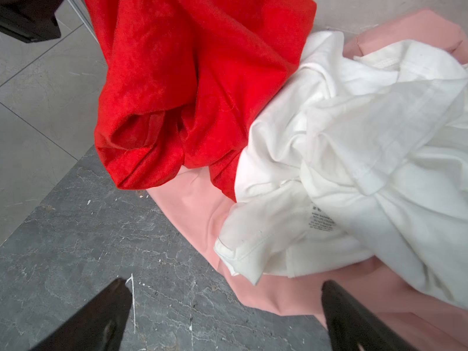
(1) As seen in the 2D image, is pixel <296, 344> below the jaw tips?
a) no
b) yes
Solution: b)
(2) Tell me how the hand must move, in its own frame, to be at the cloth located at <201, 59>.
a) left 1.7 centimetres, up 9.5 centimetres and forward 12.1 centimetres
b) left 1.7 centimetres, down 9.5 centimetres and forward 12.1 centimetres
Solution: a)
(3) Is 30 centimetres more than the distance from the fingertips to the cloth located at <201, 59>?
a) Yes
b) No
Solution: a)
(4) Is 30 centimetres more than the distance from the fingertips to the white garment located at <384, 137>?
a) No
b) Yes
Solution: b)
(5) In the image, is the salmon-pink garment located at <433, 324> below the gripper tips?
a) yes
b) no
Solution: a)
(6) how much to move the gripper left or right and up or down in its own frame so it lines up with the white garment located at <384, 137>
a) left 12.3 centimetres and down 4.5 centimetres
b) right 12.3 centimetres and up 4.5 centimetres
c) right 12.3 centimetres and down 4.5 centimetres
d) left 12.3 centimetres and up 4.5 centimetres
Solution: b)
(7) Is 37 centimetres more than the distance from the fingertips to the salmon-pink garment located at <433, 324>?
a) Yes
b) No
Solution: a)
